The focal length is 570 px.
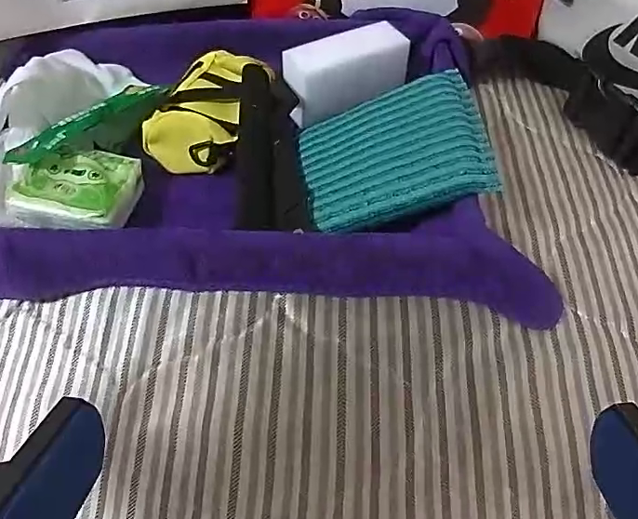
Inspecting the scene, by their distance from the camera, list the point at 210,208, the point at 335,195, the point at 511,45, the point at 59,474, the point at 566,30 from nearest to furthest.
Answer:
the point at 59,474 → the point at 335,195 → the point at 210,208 → the point at 566,30 → the point at 511,45

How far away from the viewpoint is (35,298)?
0.300 metres

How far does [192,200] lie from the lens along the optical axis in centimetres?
34.0

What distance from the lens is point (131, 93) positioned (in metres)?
0.397

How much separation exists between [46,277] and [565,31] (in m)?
0.388

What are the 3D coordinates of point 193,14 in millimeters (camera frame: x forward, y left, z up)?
(415, 101, 192)

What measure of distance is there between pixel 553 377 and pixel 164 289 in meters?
0.210

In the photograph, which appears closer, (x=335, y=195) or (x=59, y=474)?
(x=59, y=474)

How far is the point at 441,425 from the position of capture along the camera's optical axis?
25.7cm

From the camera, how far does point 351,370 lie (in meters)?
0.275

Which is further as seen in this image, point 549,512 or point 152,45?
point 152,45

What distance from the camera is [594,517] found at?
8.74 inches

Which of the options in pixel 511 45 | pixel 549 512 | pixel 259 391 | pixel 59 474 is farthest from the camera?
pixel 511 45

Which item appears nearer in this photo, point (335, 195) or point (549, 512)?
point (549, 512)

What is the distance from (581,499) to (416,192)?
0.172 metres

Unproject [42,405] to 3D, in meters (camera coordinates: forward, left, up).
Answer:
(0.267, 0.144, -0.076)

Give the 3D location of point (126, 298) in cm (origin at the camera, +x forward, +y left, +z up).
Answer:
(30.4, 10.6, -2.2)

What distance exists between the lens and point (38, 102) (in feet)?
1.143

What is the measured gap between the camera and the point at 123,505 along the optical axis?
0.781 feet

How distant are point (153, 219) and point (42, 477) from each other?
0.261 meters

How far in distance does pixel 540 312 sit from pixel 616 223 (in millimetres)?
101

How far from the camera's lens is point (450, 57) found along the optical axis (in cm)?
36.9

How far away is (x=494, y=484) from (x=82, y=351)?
0.218 meters
